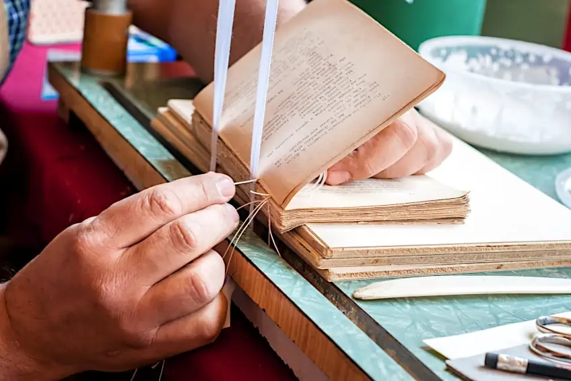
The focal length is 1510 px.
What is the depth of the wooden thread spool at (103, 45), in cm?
123.7
